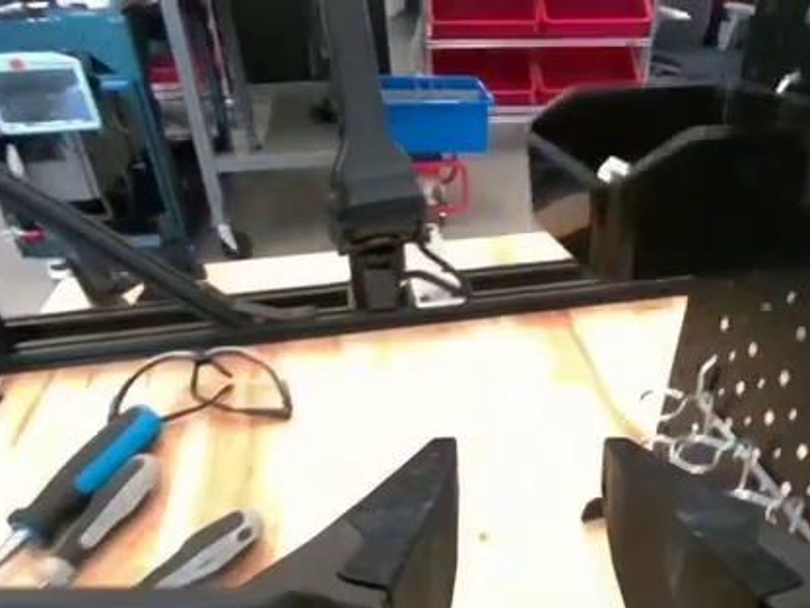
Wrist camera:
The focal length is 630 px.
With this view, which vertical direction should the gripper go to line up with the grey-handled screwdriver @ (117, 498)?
down
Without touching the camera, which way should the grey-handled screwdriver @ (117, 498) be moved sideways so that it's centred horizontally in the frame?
right
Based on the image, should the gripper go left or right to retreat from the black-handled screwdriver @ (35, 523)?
right
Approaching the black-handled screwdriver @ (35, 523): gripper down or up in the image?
down
